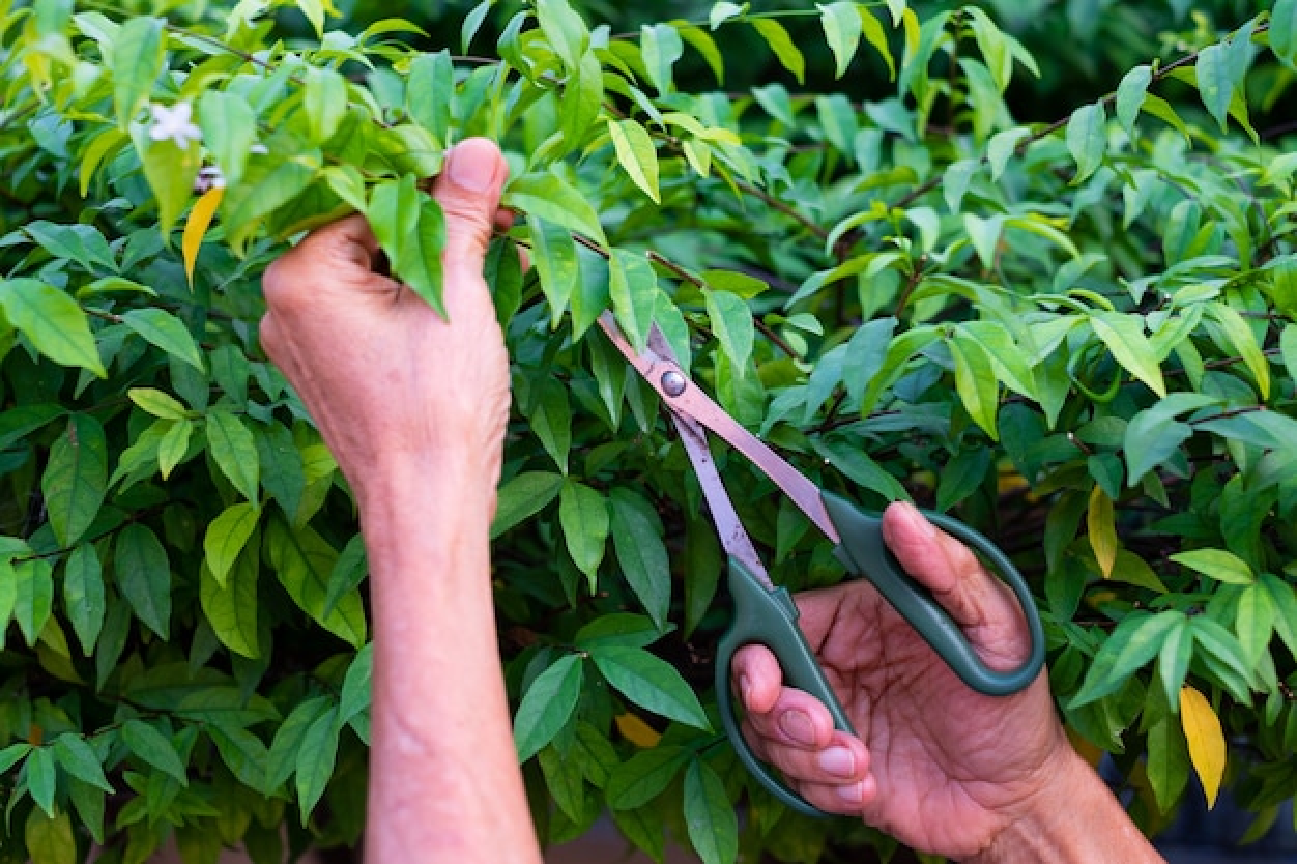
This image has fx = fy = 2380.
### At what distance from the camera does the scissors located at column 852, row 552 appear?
~34.6 in

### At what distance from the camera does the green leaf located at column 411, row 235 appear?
~30.5 in

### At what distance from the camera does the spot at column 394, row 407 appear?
~31.1 in

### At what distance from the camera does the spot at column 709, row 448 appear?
~35.2 in

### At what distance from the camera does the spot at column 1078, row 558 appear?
~36.2 in

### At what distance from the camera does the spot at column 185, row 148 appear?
~29.5 in

